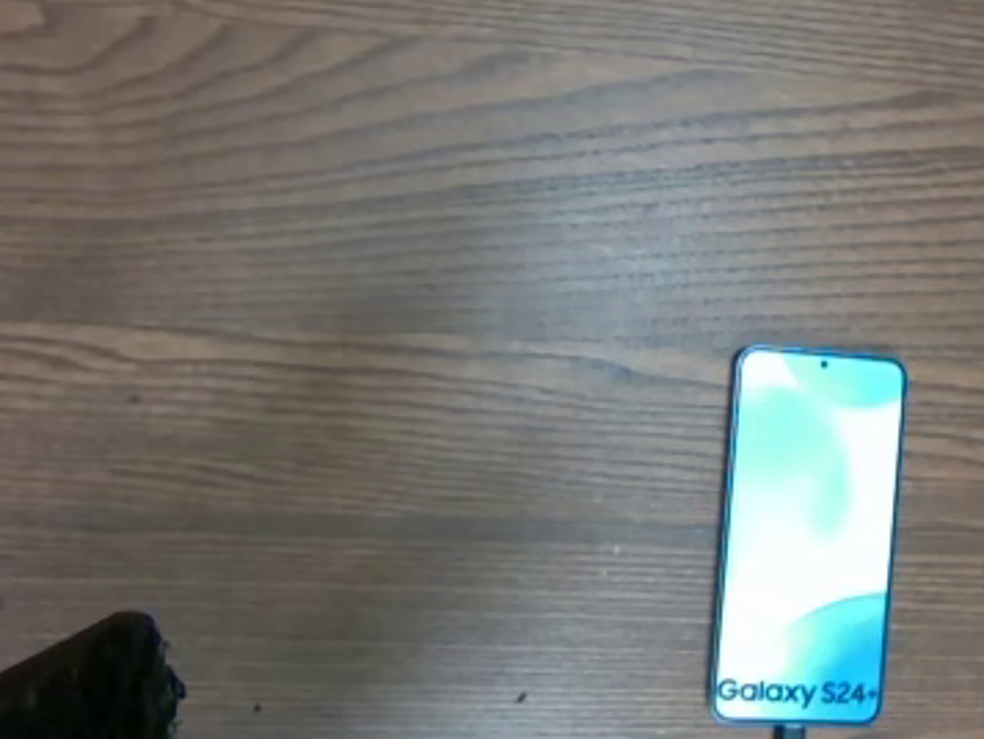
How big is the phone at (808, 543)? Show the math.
Real size: about 15.7 cm
Edges: (795, 723), (823, 352)
Size in the image = sqrt((823 - 795)^2 + (723 - 352)^2) = 372 px
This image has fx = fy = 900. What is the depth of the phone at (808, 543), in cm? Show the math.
Depth = focal length * real size / size in the image = 900 * 15.7 / 372 = 38.0 cm
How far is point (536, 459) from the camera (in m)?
0.369
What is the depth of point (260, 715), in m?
0.354
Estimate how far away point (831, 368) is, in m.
0.378
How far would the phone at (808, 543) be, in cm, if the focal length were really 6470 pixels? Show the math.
Depth = focal length * real size / size in the image = 6470 * 15.7 / 372 = 273.1 cm
